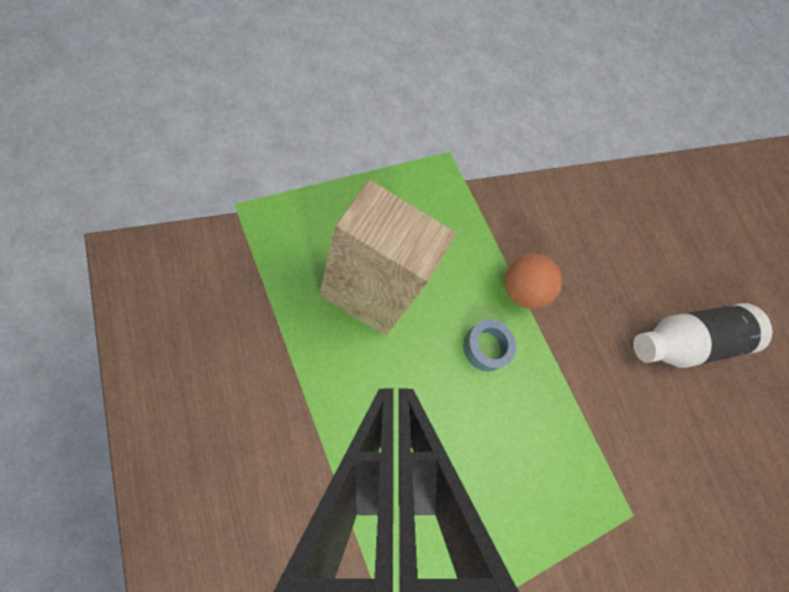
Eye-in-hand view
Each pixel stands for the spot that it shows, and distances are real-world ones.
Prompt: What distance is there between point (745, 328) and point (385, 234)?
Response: 410 mm.

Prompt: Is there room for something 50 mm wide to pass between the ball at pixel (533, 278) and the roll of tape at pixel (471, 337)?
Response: No.

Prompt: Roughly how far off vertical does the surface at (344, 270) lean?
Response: 0°.

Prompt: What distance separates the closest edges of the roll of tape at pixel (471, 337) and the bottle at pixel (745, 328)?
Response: 137 mm.

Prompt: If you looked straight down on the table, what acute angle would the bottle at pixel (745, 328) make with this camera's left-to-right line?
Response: 13°.

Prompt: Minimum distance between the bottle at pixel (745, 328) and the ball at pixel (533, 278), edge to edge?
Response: 98 mm.

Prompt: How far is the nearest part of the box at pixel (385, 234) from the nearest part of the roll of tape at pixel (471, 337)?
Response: 69 mm.

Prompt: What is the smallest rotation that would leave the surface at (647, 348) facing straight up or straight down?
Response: 89°.

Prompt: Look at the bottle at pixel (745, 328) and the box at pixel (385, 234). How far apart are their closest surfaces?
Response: 242 mm.

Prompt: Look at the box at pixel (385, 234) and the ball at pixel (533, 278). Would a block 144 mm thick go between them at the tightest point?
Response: No.

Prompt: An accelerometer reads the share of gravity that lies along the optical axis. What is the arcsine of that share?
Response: 66°.

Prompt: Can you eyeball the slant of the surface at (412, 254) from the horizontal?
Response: 0°.

